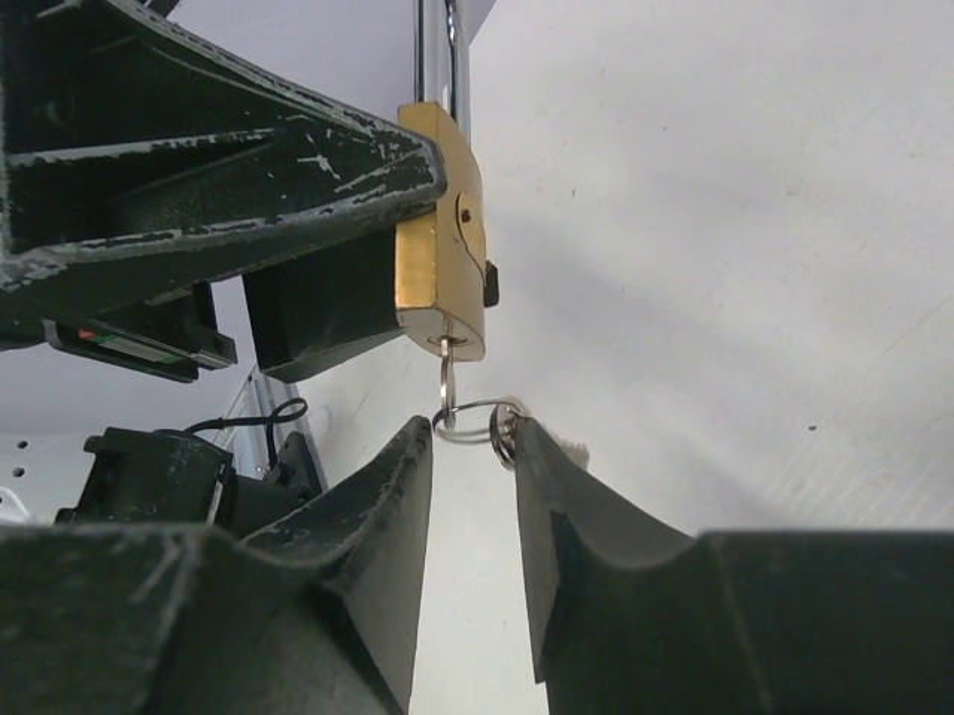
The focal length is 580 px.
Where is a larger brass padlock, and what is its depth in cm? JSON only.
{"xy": [441, 245], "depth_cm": 11.7}
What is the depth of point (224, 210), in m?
0.115
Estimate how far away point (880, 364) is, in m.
0.187
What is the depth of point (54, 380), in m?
0.609
